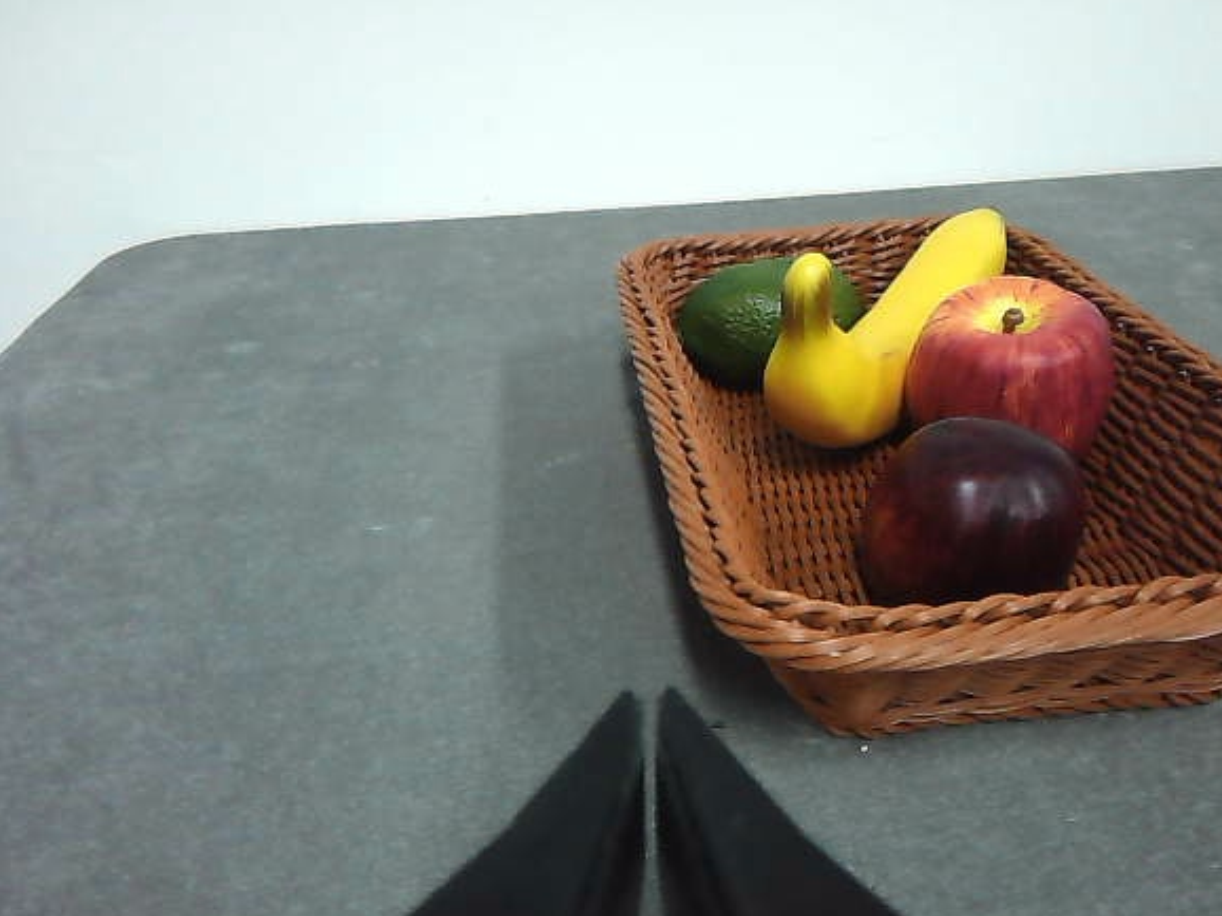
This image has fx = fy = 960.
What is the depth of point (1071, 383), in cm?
32.0
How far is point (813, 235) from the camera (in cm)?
45.8
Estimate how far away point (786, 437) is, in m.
0.401
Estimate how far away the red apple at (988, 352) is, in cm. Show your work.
True span ≈ 6.6 cm
Endpoints: (919, 339), (1115, 378)
Apparent span = √((1115 − 919)² + (378 − 339)²) = 200 px
Distance = focal length × true span ÷ apparent span = 960 × 6.6 ÷ 200 = 31.7 cm
